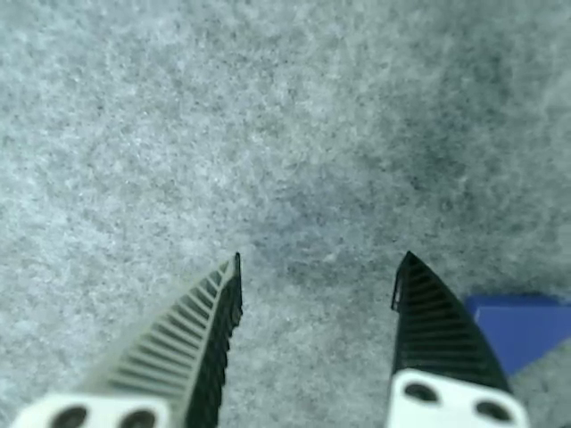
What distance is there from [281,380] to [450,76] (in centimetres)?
12.1

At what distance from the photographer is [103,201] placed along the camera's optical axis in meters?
0.127

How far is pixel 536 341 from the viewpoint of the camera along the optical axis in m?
0.144

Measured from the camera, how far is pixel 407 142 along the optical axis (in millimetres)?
125

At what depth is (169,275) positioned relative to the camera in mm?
137

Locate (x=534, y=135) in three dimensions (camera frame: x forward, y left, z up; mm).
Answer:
(125, -77, 25)

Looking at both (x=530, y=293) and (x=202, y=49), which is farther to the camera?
(x=530, y=293)

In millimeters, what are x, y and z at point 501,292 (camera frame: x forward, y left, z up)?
(145, -78, -27)

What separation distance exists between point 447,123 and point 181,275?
9.8cm

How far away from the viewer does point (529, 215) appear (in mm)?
134

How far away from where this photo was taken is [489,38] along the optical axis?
115mm

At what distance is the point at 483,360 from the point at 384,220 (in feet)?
0.199

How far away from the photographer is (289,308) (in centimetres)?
14.4

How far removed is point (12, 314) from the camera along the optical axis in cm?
13.9

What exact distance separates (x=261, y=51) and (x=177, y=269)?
0.074 m

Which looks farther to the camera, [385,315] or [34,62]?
[385,315]

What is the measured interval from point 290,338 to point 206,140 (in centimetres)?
7.7

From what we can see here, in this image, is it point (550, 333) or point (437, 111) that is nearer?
point (437, 111)

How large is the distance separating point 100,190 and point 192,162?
0.099ft

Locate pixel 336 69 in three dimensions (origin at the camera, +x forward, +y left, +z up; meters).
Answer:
(0.117, -0.015, 0.042)

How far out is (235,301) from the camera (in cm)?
11.3
